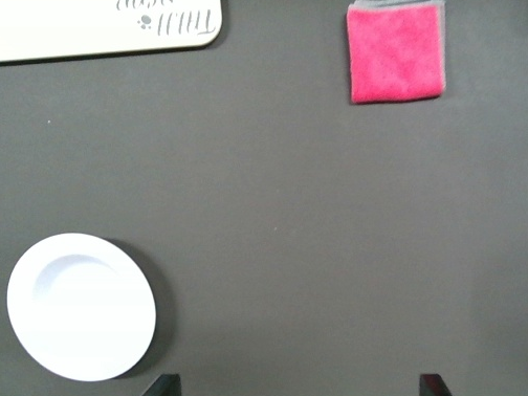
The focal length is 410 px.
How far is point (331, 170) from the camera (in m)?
0.56
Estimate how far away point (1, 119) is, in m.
0.58
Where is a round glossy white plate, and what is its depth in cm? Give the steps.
Position in the image: (80, 299)
Edges: (26, 252), (135, 362)
Size in pixels = √((135 - 26)² + (362 - 252)²) = 155 px
True size ≈ 22.0 cm
Distance from the camera = focal length × true size / size in pixels = 410 × 22.0 / 155 = 58.2 cm
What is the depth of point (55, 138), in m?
0.58
